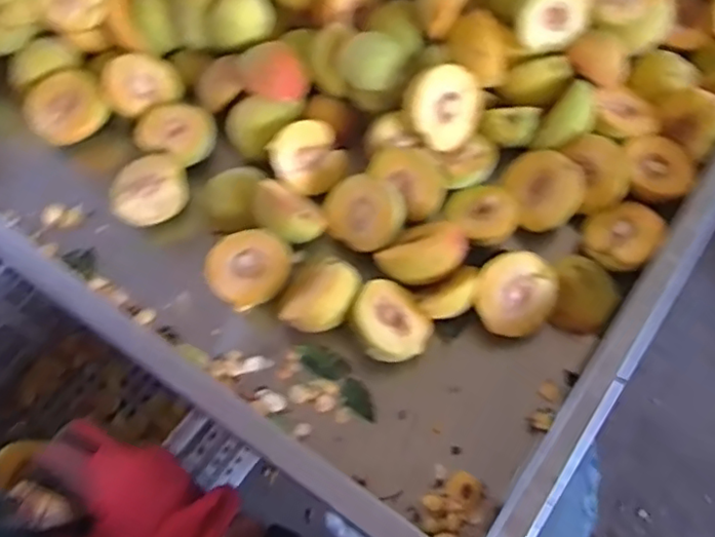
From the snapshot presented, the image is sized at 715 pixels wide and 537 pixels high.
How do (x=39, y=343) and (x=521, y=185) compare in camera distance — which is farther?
(x=39, y=343)

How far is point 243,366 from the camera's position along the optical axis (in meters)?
0.488

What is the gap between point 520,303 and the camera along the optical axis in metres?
0.480

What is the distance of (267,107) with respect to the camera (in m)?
0.559

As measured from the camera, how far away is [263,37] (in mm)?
574

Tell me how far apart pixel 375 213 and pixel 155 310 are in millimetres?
190

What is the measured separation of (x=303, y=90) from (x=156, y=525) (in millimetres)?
364

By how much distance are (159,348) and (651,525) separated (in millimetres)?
650

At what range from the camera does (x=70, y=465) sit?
42.8 cm

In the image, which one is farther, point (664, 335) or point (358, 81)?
point (664, 335)

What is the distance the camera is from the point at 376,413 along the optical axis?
0.473 metres

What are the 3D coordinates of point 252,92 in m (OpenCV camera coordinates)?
(-0.091, -0.153, 0.567)

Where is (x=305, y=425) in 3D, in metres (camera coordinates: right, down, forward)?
(-0.038, 0.114, 0.465)

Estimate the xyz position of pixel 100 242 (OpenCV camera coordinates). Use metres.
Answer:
(-0.214, -0.021, 0.543)

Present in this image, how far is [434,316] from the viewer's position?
485 mm

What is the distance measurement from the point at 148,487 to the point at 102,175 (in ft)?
0.985

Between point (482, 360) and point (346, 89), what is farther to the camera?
point (346, 89)

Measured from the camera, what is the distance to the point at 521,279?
478 millimetres

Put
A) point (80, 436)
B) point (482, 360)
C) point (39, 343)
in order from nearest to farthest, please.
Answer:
point (80, 436)
point (482, 360)
point (39, 343)

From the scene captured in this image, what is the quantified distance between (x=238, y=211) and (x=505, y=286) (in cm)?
21.9

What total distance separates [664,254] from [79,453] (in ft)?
1.448

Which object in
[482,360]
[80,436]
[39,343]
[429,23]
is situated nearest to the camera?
[80,436]

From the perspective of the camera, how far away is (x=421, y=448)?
1.517 feet
